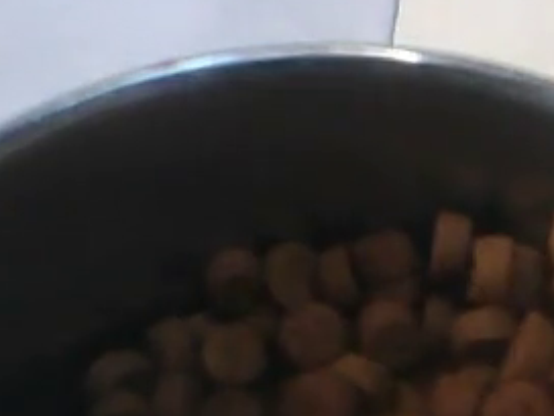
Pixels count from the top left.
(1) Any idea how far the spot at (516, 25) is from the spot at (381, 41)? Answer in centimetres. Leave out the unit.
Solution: 10.4
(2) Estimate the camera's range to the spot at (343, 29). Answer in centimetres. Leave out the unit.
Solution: 54.6
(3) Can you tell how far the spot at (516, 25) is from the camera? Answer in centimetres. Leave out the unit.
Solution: 46.9
